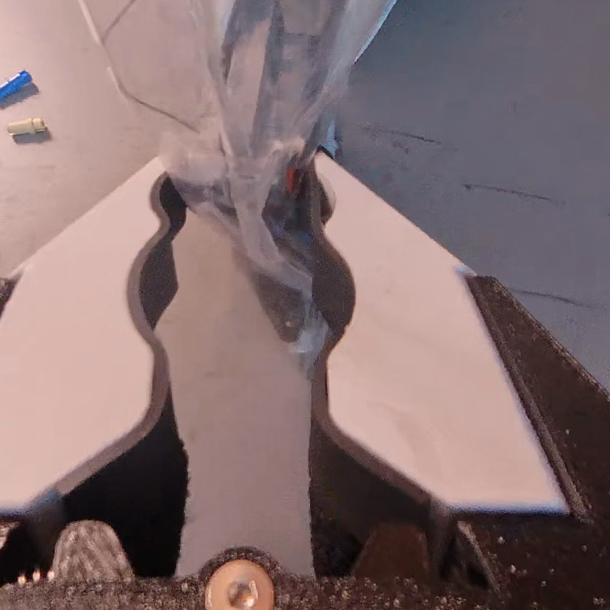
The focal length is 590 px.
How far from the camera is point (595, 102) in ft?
0.743

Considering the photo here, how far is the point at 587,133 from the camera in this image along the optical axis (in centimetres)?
22.1

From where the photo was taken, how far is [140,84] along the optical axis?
0.200m

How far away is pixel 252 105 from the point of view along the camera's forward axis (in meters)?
0.100

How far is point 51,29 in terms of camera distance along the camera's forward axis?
0.692 ft

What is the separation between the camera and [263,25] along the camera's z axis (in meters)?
0.090

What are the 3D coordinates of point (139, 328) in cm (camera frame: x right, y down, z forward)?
(-2.5, 0.2, 8.6)

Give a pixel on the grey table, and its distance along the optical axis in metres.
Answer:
[506, 128], 0.218 metres

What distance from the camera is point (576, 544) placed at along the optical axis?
0.221ft

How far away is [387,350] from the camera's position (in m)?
0.086

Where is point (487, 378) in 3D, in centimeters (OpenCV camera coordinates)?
(2.4, 0.8, 8.3)
